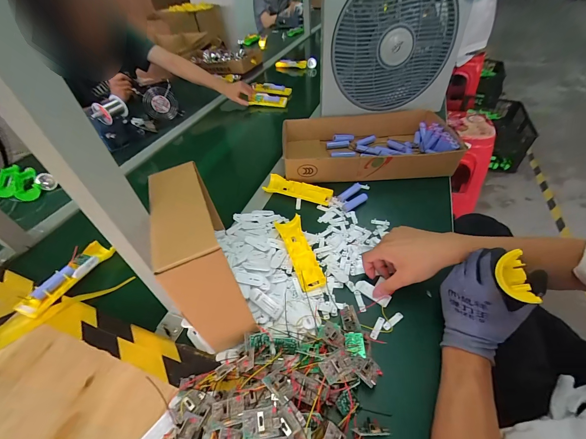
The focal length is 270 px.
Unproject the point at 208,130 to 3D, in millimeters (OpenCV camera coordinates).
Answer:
(-381, -402, 1212)

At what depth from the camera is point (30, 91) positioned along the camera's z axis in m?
0.198

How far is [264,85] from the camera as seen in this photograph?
3.446 ft

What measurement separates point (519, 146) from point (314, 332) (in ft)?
5.888

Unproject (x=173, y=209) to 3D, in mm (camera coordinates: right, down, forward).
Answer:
(-146, -12, 327)

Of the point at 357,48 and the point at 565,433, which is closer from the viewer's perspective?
the point at 565,433

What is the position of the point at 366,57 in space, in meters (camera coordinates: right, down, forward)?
(0.179, -0.397, 0.657)

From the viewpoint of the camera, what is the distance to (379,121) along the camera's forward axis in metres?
0.724

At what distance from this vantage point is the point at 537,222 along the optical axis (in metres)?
1.360

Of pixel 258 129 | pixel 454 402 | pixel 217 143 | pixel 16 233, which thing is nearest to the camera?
pixel 454 402

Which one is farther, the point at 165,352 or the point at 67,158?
the point at 165,352

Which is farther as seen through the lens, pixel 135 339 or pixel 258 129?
pixel 258 129

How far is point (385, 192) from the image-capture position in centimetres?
62.7

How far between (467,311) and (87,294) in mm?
590

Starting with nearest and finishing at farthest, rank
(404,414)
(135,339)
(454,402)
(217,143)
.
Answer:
(454,402)
(404,414)
(135,339)
(217,143)

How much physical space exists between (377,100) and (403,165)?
240 millimetres

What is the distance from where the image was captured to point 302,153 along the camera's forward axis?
823 millimetres

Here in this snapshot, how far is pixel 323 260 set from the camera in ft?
1.634

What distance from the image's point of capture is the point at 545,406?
366mm

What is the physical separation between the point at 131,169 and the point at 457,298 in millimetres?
858

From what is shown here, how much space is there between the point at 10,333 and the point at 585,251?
861mm

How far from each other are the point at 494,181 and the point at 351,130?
130.6cm

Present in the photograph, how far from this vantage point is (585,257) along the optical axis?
1.223 feet
